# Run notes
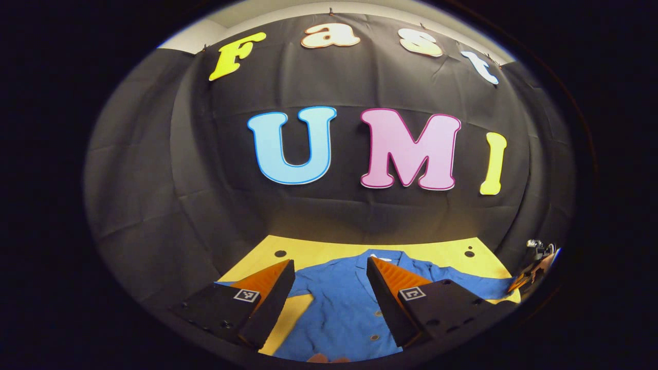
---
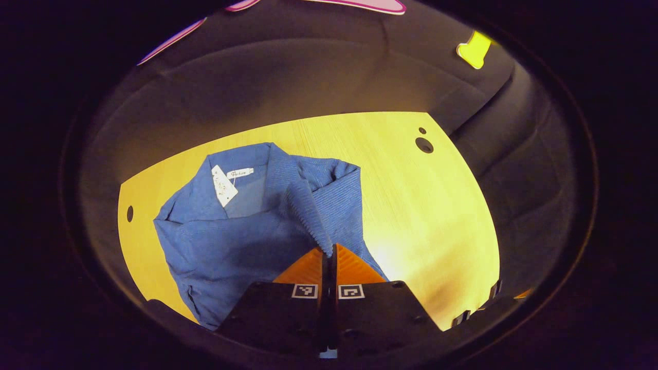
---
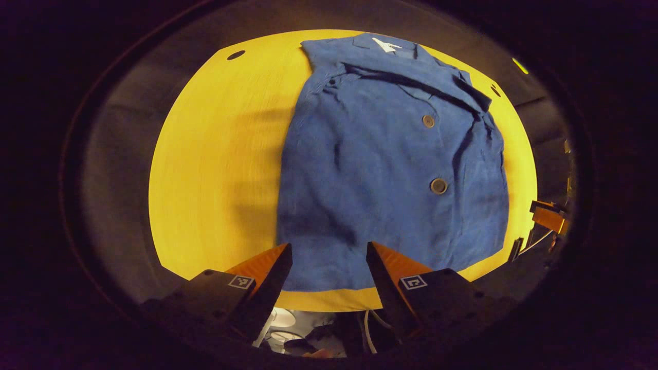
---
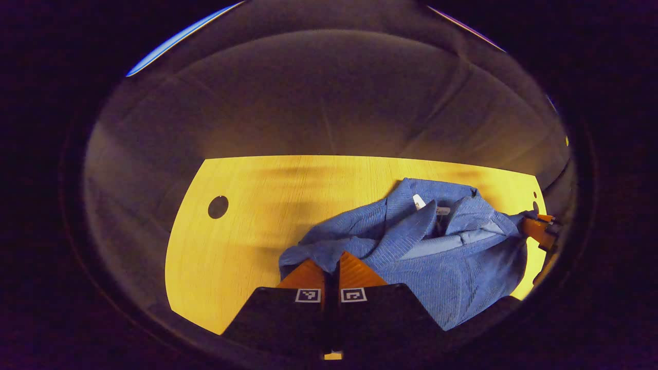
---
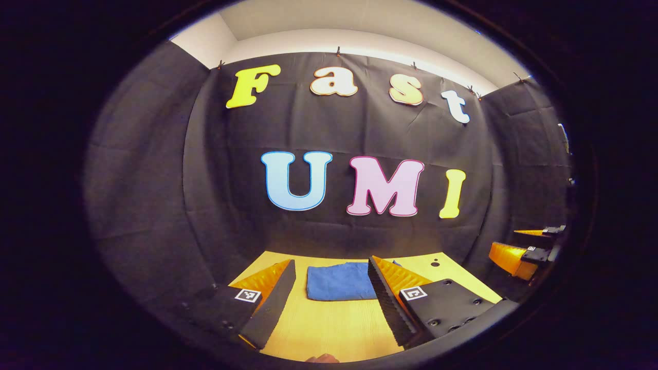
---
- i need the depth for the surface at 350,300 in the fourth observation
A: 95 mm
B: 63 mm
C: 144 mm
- B
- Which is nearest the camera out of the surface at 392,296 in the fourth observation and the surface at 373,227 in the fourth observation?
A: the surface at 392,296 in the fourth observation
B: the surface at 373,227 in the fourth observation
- A
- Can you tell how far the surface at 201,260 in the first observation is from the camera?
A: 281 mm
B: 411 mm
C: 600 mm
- C
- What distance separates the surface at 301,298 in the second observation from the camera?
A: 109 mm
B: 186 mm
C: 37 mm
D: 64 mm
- D
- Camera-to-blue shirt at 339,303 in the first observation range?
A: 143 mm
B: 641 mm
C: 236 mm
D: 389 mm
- D
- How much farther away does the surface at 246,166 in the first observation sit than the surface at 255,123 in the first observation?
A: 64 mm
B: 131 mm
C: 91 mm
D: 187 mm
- C
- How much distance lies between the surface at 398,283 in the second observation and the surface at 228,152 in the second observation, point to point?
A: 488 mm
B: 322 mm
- B
